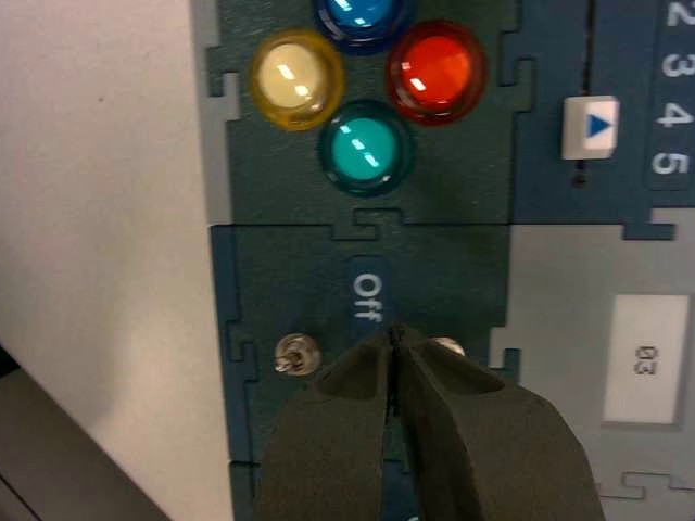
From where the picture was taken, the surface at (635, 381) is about 17cm away.
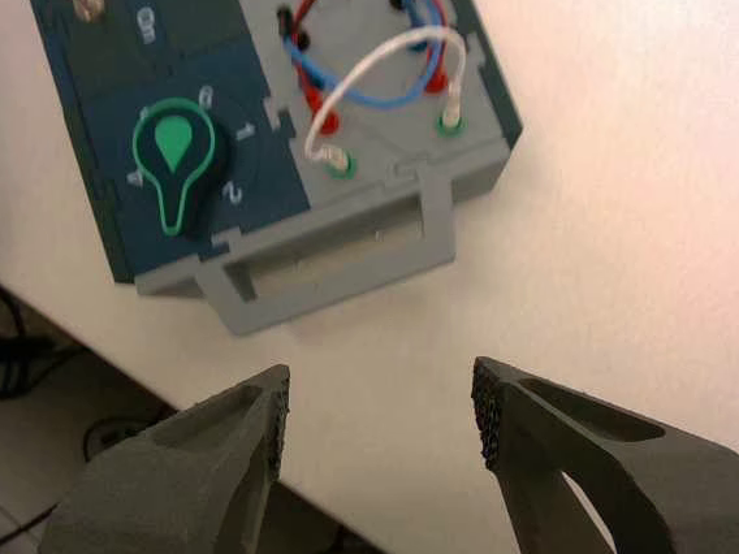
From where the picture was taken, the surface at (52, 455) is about 55cm away.
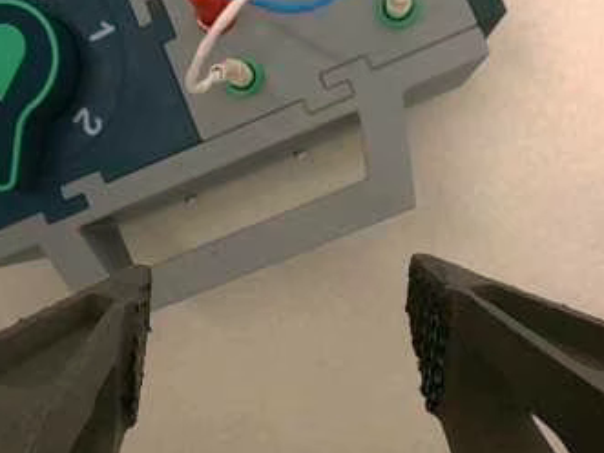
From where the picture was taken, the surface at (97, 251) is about 27cm away.
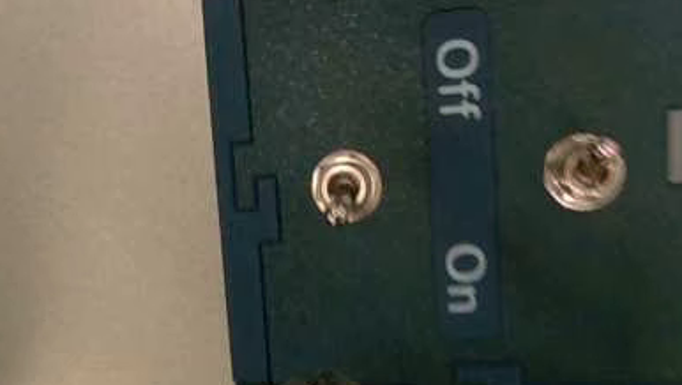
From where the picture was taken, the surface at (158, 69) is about 28cm away.
